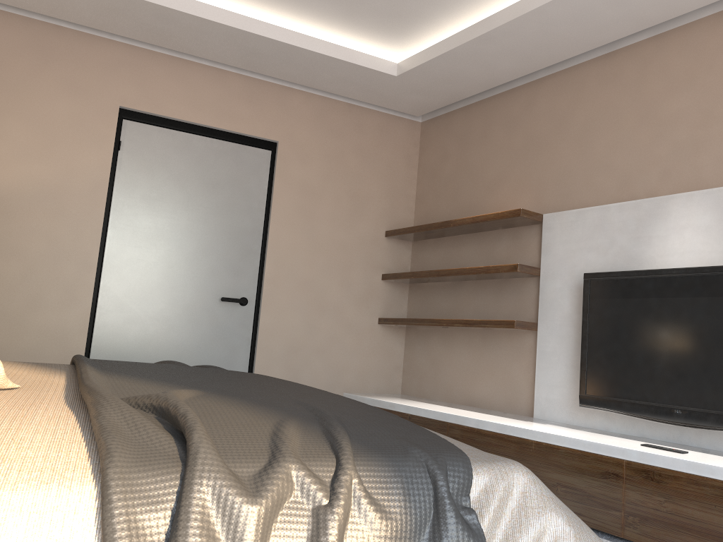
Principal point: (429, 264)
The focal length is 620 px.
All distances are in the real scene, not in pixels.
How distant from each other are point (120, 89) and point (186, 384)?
3.14 meters

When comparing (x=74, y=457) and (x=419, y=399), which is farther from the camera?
(x=419, y=399)

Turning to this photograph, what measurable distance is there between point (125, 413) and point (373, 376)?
3665mm

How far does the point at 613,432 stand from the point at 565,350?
521 mm

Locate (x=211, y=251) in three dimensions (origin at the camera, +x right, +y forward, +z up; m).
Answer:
(-1.44, 4.09, 0.09)

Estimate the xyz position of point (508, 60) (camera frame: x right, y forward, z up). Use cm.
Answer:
(48, 375, 124)

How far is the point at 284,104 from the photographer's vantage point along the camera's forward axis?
4.36 meters

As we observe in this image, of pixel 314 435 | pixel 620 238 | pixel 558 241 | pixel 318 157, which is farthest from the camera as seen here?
pixel 318 157

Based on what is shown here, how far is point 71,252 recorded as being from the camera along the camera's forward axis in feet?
12.0

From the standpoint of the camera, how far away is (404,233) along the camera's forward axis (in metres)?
4.47

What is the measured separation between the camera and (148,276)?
3.90m

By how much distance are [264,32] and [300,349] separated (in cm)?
205

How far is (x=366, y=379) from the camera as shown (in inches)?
177

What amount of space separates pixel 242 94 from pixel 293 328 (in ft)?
5.36

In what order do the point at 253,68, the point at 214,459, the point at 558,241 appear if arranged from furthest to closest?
the point at 253,68
the point at 558,241
the point at 214,459

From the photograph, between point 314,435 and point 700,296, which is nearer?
point 314,435

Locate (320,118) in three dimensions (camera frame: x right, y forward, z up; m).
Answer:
(-0.79, 4.49, 1.05)

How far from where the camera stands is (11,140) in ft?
11.7

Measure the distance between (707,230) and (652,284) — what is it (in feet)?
1.18

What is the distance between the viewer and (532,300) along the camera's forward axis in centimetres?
376

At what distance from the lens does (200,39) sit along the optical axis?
3.78 meters

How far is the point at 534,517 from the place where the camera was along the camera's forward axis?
3.37 ft
